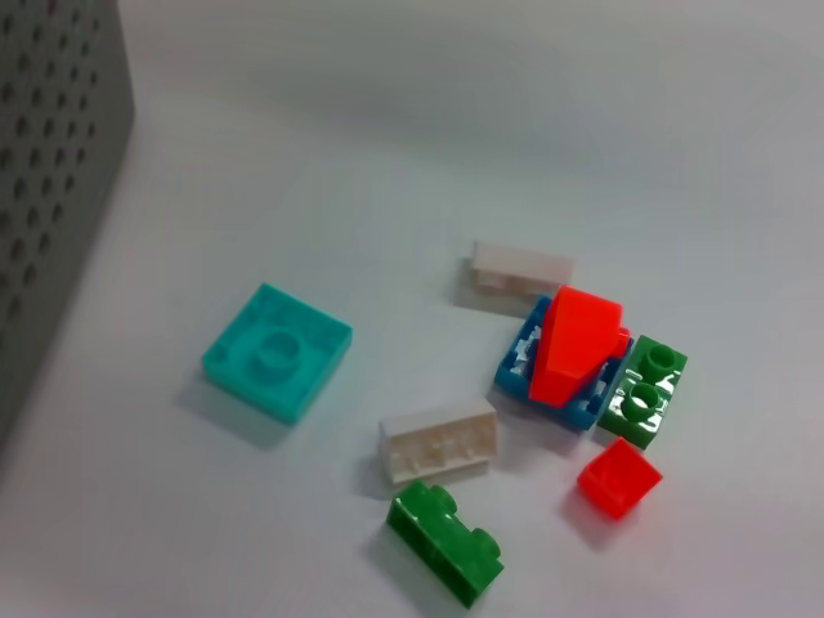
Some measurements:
What depth does the camera see the teal plate near (x=277, y=352) at in m? Round it. Leave out the unit.
=> 0.23
check: width of the teal plate near (x=277, y=352) < 0.021m?
=> no
What's the distance from my viewpoint to the blue brick near (x=576, y=411) in m? Round it. Leave out the unit.
=> 0.23
